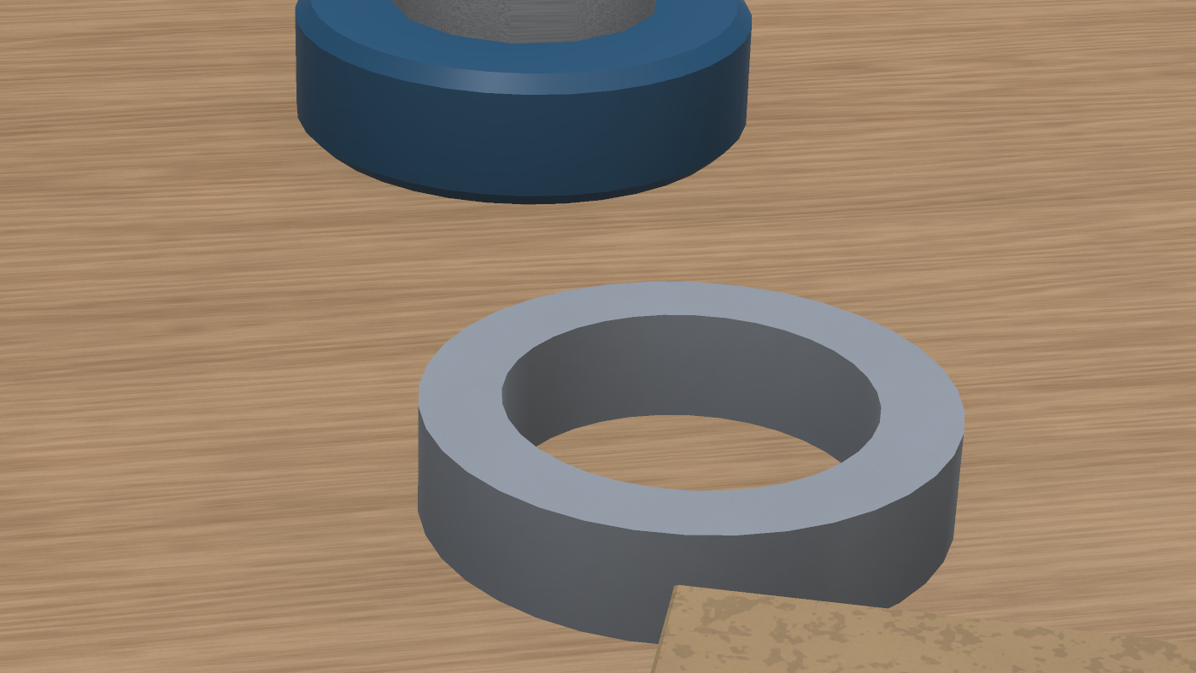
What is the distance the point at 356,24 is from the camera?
2.385 feet

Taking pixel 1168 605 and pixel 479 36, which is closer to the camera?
pixel 1168 605

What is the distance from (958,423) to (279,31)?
32.1 centimetres

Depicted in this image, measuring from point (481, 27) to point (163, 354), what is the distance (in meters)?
0.135

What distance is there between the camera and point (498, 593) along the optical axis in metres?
0.545

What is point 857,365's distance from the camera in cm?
58.7

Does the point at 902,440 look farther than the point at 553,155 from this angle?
No

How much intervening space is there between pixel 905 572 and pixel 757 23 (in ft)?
1.058

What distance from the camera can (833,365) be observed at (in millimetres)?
594

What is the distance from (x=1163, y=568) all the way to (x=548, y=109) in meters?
0.210

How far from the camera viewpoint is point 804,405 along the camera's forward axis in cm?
60.4

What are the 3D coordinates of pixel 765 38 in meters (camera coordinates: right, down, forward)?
(0.048, -0.087, 0.828)

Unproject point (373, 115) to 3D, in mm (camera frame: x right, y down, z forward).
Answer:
(-56, -55, 713)

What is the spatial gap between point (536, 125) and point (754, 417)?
0.123m

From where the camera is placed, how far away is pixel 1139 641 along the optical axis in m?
0.482

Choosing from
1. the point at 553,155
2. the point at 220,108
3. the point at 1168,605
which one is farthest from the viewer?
the point at 220,108

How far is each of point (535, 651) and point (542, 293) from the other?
0.508 feet

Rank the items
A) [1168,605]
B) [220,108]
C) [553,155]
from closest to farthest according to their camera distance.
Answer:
1. [1168,605]
2. [553,155]
3. [220,108]

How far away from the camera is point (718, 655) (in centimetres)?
47.5

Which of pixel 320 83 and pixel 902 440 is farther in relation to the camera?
pixel 320 83

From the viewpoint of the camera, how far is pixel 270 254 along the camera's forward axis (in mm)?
684

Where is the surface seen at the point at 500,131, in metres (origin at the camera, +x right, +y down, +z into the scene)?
(-0.024, -0.051, 0.702)

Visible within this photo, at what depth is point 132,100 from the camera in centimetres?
76.9
